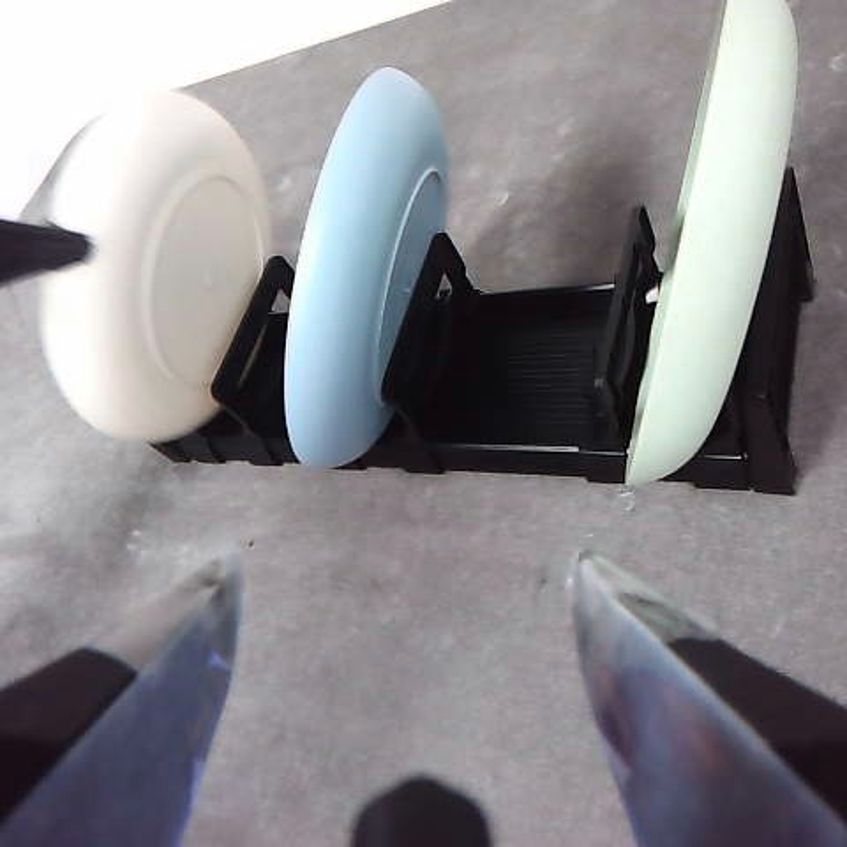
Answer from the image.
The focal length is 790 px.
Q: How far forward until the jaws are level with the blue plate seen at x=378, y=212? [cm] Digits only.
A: 21.4
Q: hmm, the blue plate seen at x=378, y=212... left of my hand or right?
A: left
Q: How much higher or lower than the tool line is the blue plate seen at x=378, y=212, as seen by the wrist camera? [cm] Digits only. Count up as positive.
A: +3.5
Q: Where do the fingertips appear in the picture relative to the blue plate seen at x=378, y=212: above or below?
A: below
